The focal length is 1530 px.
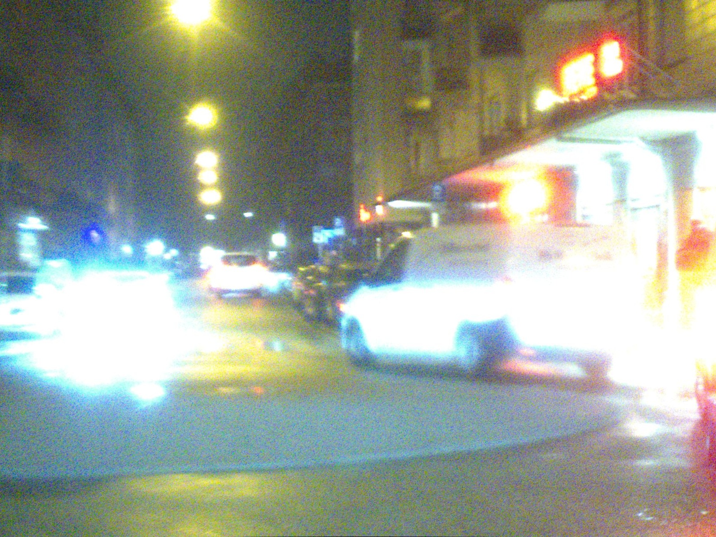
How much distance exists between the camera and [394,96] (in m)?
72.2

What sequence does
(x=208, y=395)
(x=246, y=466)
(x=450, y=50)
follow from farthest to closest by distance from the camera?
(x=450, y=50) > (x=208, y=395) > (x=246, y=466)

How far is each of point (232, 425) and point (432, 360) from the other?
23.6ft

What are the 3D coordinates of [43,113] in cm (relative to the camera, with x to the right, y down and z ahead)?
(-1344, -656, 6552)

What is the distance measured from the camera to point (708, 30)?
23.9m

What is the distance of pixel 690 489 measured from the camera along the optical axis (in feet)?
30.6

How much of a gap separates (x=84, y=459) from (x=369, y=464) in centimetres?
200

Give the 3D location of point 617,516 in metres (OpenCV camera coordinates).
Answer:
(1.44, 1.37, 8.52)

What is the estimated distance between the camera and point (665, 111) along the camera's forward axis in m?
22.8

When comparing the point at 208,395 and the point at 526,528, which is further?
the point at 208,395

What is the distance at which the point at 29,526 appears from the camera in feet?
27.9

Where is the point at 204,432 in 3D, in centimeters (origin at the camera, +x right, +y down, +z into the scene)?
(-121, 128, 1206)

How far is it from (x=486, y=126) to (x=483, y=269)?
27.7 meters

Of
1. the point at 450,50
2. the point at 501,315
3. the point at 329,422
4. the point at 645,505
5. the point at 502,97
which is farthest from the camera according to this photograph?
the point at 450,50

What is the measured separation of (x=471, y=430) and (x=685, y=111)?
11987 millimetres

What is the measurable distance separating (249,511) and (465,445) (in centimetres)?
283

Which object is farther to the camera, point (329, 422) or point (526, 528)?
point (329, 422)

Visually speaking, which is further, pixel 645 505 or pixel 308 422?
pixel 308 422

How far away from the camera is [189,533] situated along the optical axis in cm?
829

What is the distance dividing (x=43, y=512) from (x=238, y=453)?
2.43m

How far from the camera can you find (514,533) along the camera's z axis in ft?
26.4

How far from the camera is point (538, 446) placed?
1116 centimetres

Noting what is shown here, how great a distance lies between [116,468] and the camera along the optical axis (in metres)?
10.3
